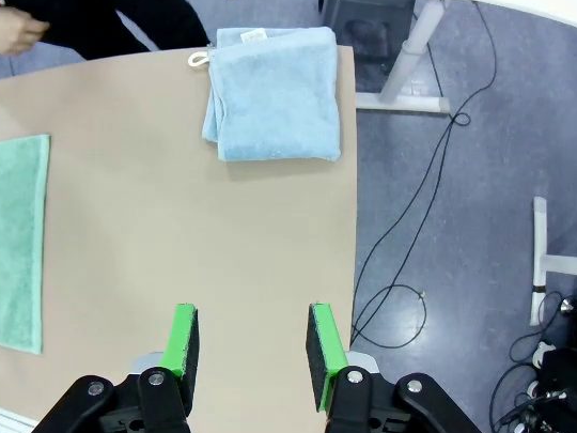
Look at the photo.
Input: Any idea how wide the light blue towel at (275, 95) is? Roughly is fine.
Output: Around 17 centimetres
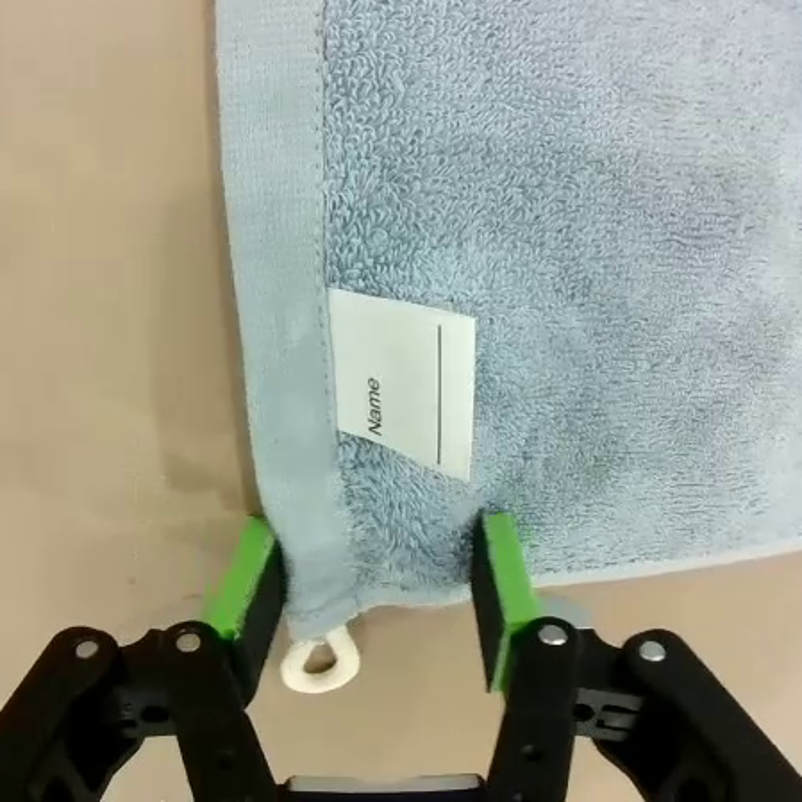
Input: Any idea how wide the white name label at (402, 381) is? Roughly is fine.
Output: Around 3 centimetres
